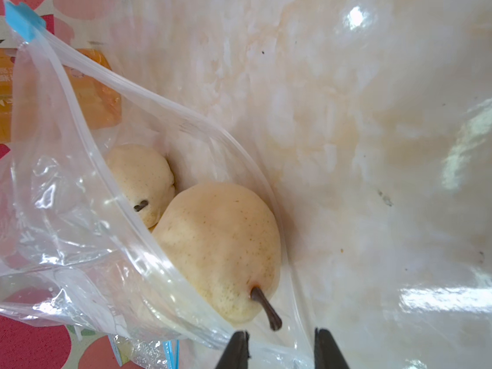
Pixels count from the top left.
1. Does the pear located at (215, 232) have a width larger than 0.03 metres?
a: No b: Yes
b
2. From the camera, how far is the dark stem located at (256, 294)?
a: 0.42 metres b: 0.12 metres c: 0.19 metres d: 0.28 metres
b
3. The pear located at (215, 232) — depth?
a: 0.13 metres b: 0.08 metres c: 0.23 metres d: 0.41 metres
a
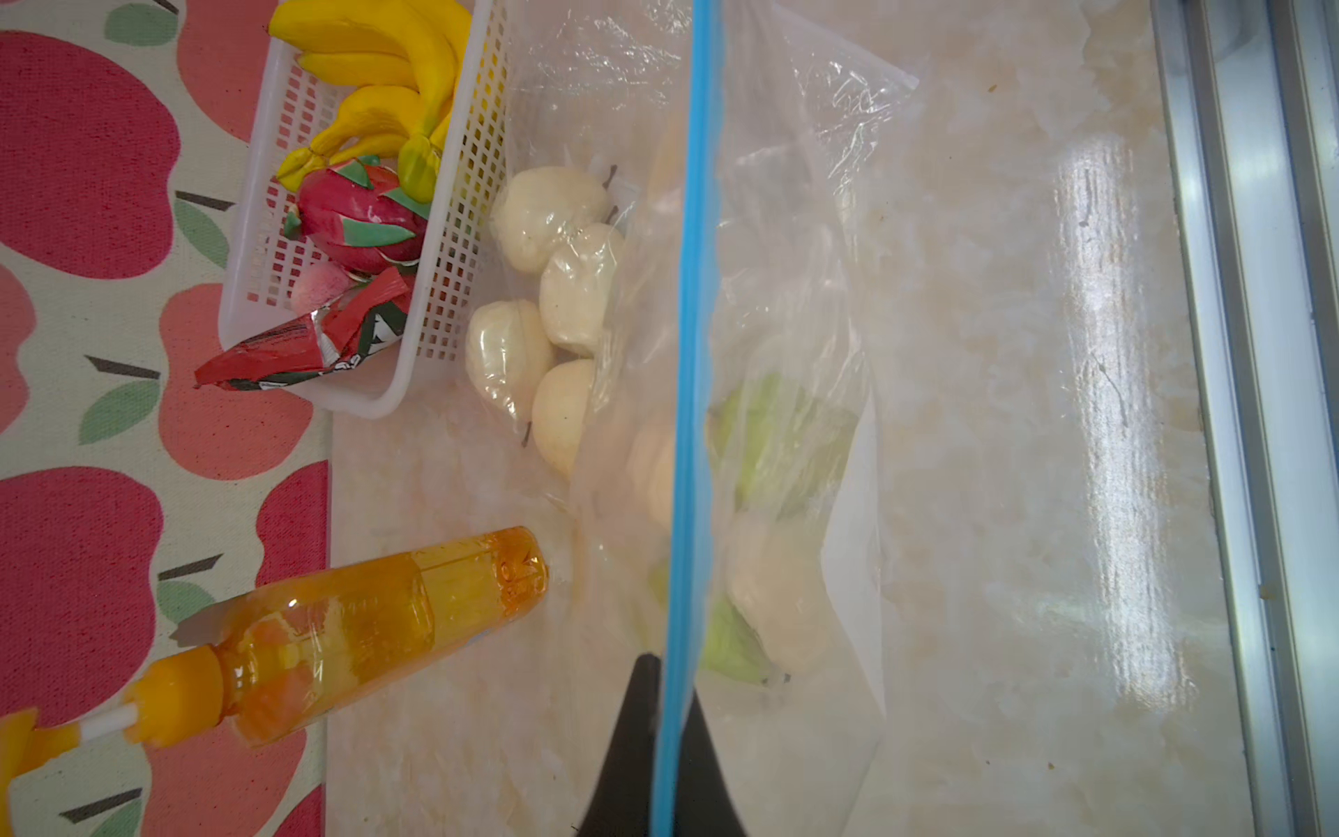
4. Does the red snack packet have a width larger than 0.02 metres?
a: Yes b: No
a
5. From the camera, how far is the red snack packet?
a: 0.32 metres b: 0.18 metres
a
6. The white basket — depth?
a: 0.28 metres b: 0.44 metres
b
